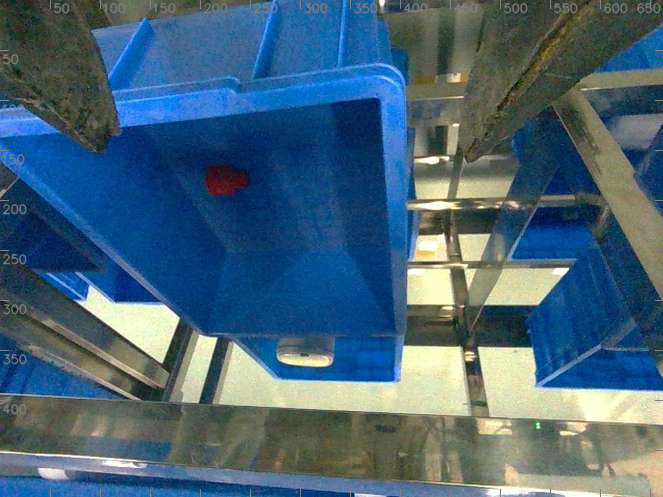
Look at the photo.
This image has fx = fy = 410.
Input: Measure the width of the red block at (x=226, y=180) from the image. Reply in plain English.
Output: A gripper closing on the red block at (x=226, y=180) needs an opening of about 4.2 centimetres.
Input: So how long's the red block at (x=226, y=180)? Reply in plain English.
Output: The longest visible dimension of the red block at (x=226, y=180) is 6.2 centimetres.
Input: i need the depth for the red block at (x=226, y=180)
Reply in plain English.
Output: By my estimate, the red block at (x=226, y=180) is 59.2 centimetres from the camera.
